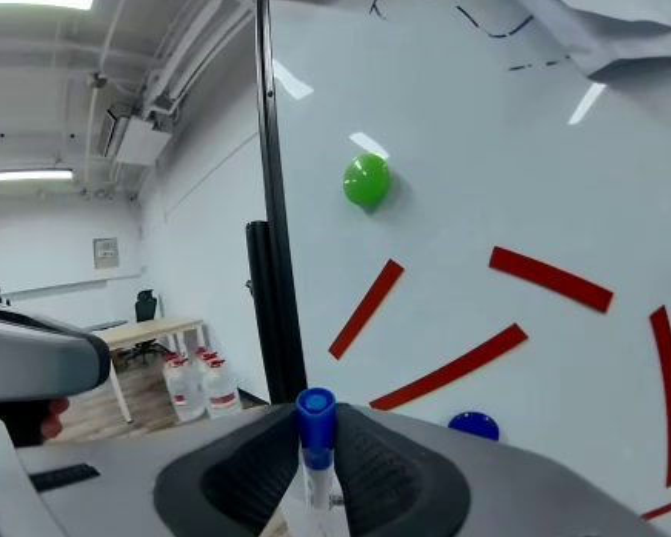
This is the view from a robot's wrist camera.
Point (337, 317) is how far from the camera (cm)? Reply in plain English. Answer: Somewhere near 15.5 cm.
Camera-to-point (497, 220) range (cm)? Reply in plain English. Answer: Around 10.1 cm.
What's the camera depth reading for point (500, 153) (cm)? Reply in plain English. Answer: 9.6 cm from the camera.
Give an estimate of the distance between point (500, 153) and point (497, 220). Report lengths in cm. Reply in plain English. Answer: It's about 3.4 cm.
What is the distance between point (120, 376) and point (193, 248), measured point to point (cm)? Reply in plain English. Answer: That's roughly 227.4 cm.
